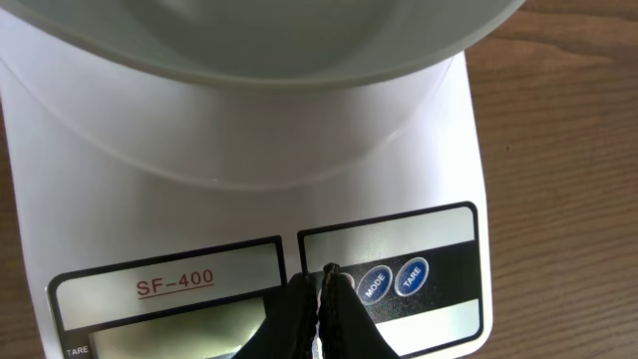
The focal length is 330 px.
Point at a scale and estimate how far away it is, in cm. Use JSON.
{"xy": [169, 239], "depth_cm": 9.9}
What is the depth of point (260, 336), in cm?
6.1
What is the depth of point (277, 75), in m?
0.090
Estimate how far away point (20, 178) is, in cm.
9.1
